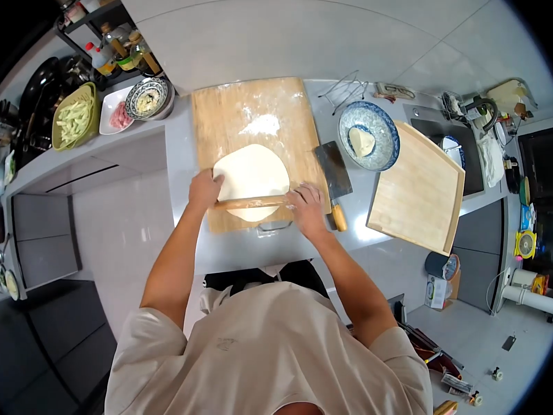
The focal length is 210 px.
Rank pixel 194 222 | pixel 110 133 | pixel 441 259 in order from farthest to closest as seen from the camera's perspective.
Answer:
pixel 441 259 > pixel 110 133 > pixel 194 222

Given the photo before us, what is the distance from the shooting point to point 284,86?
0.601 m

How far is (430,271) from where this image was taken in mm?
1508

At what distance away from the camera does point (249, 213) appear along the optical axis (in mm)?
582

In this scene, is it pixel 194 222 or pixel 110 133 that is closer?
pixel 194 222

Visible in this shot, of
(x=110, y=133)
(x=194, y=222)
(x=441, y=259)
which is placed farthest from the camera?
(x=441, y=259)

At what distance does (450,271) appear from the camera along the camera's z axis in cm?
131.2

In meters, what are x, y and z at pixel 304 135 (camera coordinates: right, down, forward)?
(0.088, -0.214, 0.610)

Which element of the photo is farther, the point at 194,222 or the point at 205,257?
the point at 205,257

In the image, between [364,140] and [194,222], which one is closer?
[194,222]

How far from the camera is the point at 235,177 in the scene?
0.584m

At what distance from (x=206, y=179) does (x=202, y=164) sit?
0.297 ft

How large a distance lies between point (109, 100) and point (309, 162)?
72.6 centimetres

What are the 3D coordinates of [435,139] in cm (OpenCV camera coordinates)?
(84.4, -35.3, 84.4)

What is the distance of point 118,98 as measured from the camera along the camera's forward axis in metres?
0.514

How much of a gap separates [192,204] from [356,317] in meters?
0.440

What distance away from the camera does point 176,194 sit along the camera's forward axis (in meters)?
0.583

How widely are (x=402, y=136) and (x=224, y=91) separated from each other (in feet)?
2.048

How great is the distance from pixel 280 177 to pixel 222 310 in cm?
40.0

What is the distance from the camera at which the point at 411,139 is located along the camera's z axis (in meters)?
0.637

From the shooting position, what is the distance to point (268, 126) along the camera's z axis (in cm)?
59.7

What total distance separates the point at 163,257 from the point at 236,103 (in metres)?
0.485

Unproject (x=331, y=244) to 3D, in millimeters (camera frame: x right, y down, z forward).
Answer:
(136, 92, 511)
